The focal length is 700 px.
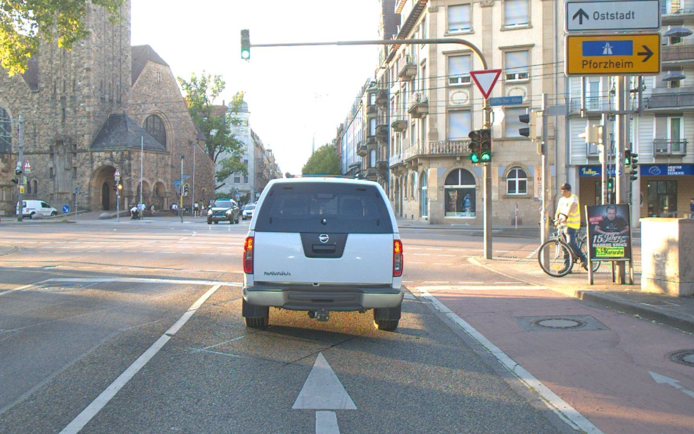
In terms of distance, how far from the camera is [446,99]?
49.2 m

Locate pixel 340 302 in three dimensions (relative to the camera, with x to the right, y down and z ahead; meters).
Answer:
(-0.07, 0.86, 7.35)

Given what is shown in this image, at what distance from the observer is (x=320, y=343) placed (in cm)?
759

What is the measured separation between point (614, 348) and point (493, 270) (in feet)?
26.0

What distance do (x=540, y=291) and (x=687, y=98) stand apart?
37731 millimetres

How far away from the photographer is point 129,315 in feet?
29.8

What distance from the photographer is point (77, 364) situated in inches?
257

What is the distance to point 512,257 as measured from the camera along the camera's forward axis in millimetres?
18279

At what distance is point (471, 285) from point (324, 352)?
18.7ft

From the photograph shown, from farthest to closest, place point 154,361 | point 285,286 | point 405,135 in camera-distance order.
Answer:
point 405,135 → point 285,286 → point 154,361

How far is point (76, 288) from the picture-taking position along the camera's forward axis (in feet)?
39.2

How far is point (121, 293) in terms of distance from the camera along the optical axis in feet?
36.8

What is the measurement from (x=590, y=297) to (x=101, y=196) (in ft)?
236

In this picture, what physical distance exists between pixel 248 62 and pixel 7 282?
9.10 m

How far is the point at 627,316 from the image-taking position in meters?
8.85

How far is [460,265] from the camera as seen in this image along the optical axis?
653 inches

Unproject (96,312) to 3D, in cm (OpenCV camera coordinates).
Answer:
(-339, 123, 942)

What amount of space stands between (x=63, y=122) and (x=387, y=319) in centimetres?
7503

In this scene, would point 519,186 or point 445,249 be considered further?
point 519,186

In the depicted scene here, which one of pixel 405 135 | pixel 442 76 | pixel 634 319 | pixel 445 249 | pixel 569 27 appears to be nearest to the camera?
pixel 634 319

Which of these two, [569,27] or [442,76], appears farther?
[442,76]

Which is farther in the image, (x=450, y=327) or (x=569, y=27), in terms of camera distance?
(x=569, y=27)

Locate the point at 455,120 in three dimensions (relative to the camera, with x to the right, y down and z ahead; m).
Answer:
(7.61, -6.44, 49.23)
